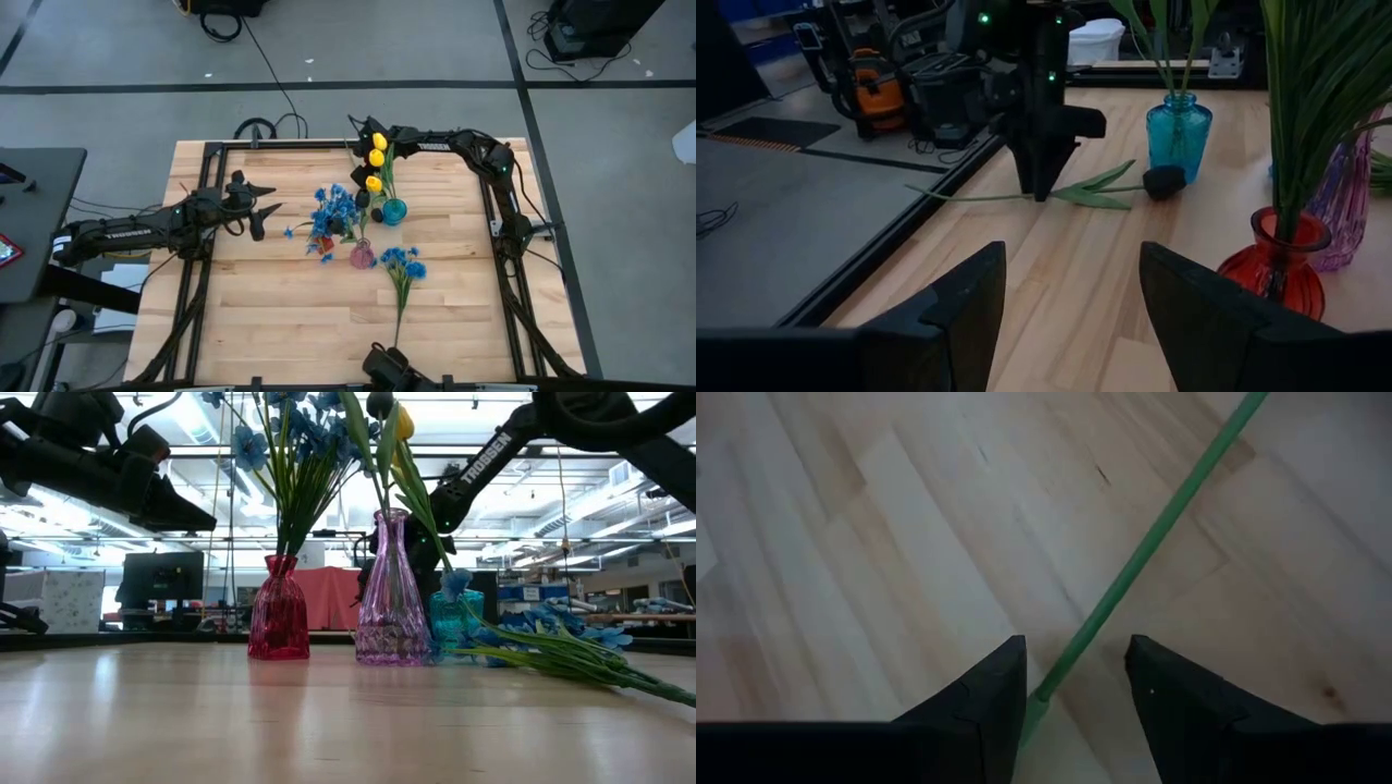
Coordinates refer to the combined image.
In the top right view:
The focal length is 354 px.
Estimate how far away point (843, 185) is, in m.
2.174
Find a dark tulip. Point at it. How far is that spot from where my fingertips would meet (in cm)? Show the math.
Where the fingertips would meet: at (1079, 260), depth ≈ 11.0 cm
Dark tulip: at (1165, 181), depth ≈ 38.7 cm
Ahead = object depth - fingertip depth = 38.7 - 11.0 = 27.7 cm
Right of the fingertips ≈ 12.0 cm
Down from the fingertips ≈ -3.9 cm
Distance = √(ahead² + right² + down²) = √(27.7² + 12.0² + (-3.9)²) = 30.4 cm
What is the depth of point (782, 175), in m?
2.392
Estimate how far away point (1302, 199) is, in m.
0.172
